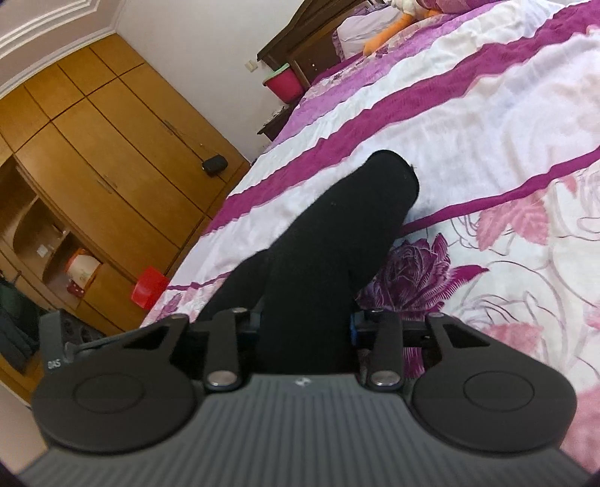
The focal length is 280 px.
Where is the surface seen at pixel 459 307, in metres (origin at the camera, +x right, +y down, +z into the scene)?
(0.100, 0.049, 0.154)

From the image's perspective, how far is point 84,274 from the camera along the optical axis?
1.494 meters

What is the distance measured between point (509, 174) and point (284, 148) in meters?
0.826

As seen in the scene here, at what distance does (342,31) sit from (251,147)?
1474 millimetres

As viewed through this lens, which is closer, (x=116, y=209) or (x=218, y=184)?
(x=116, y=209)

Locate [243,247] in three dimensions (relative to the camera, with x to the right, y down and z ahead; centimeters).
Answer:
(-10.8, 2.7, 48.8)

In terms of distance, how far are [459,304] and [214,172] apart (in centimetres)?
245.1

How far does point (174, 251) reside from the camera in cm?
195.0

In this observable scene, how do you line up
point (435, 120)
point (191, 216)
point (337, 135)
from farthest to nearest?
point (191, 216) → point (337, 135) → point (435, 120)

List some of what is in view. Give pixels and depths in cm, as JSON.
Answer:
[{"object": "bedspread", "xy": [506, 124], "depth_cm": 20.8}, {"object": "wooden wardrobe", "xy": [113, 169], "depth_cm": 171.3}]

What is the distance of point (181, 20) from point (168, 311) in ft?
8.075

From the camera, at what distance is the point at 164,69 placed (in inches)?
85.05

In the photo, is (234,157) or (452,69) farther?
(234,157)

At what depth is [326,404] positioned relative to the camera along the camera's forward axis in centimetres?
4.9

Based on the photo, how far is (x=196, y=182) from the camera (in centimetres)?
224.3

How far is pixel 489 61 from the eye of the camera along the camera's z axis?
0.302 m

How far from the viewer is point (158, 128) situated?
208.4 centimetres

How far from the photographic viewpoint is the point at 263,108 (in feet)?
7.445
